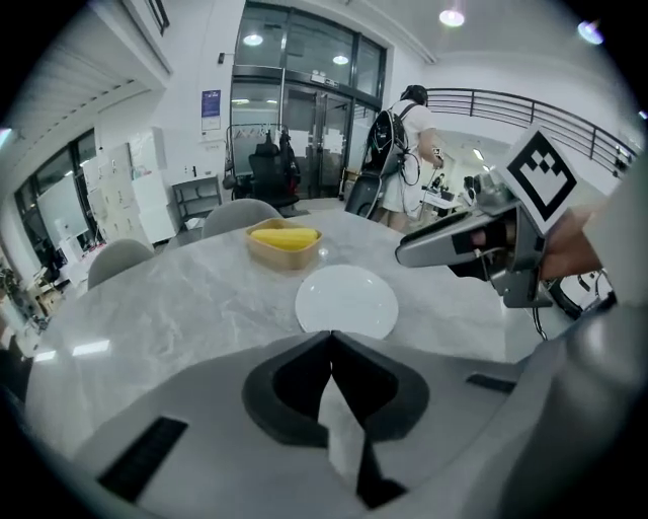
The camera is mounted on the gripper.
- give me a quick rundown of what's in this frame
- A gripper is held over a pale marble-look table with a round white plate and a tan container holding something yellow. Another handheld device with a black and white marker is on the right, with a hand on it. Behind the table are grey chairs, a person with a black backpack, glass doors and a curved railing.
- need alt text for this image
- Fisheye view from a gripper facing a white plate and a container of yellow items on a marble-look table.
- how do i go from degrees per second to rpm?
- Divide the degrees per second by 6 to get rpm.
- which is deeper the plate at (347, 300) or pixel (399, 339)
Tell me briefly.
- Probably the plate at (347, 300).
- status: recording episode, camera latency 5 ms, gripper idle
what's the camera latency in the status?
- 5 ms
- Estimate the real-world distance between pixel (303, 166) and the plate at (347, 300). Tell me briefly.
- Looks like 11.9 feet.
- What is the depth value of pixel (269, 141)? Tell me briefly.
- 7.0 feet from the camera.
